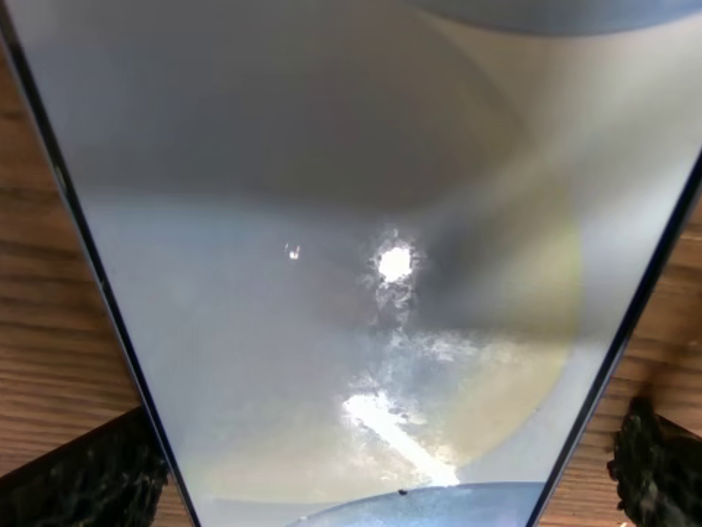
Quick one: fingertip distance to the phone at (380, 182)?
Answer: That's about 5.6 cm.
